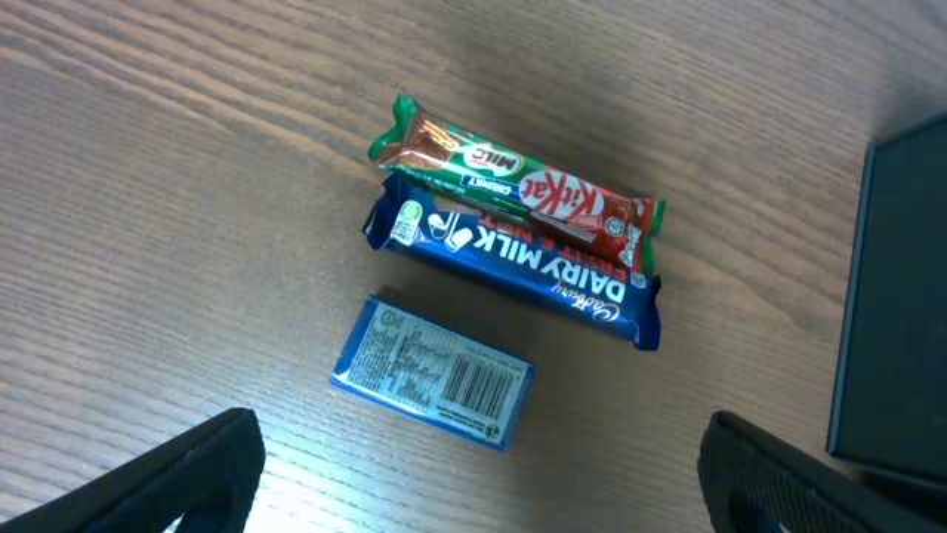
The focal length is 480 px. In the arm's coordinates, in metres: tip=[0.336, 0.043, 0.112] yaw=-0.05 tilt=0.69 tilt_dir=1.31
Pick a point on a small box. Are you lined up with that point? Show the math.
Small box: pixel (431, 369)
Where the gripper would land if lowered straight down: (430, 405)
Error right in the picture ≈ -0.001 m
Error up in the picture ≈ 0.015 m
Picture right, in the arm's axes = (cos(yaw), sin(yaw)) = (cos(-0.05), sin(-0.05)) = (0.999, -0.050)
Picture up, in the arm's axes = (-sin(yaw), cos(yaw)) = (0.050, 0.999)
Move = error right × picture right + error up × picture up = -0.001 × (0.999, -0.050) + 0.015 × (0.050, 0.999) = (0.000, 0.015) m
New position = tip + move = (0.336, 0.043) + (0.000, 0.015) = (0.336, 0.058) m
Length of the move = √(0.000² + 0.015²) = 0.015 m
Lined up (within 0.02 m)? 0.015 < 0.02, so yes
